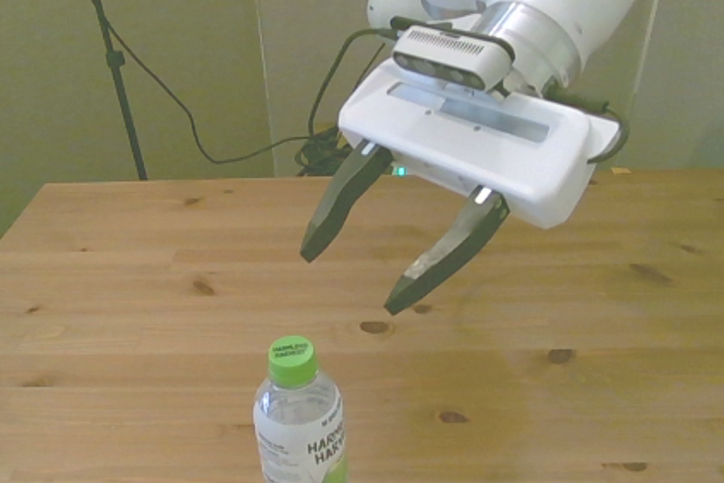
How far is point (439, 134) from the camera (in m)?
0.468
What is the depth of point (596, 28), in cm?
47.7
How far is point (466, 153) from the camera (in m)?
0.447
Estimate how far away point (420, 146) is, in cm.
47.0
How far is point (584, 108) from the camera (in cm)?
44.1
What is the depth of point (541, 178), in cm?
40.8
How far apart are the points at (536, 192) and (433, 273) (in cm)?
8.2
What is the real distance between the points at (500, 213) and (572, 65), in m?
0.124
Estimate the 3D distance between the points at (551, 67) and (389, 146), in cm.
12.4
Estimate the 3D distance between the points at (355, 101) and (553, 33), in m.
0.155
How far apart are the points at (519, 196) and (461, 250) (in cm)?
5.2
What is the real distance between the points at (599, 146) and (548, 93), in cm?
6.0
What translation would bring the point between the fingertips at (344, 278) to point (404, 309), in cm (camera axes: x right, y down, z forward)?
3.9, 1.8, -2.5
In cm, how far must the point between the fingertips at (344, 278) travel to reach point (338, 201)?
6.1
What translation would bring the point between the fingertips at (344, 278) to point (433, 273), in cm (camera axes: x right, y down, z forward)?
5.7, -0.5, -2.7
